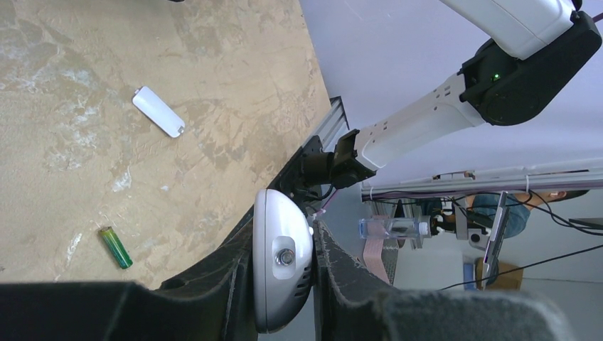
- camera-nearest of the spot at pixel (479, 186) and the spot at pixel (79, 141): The spot at pixel (79, 141).
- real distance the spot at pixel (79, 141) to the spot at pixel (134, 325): 12.0 inches.
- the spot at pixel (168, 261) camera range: 13.2 inches.
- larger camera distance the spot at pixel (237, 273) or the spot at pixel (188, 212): The spot at pixel (188, 212).
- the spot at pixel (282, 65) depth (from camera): 23.2 inches.
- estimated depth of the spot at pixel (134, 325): 1.2 inches.
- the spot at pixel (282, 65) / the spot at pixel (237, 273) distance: 22.0 inches.
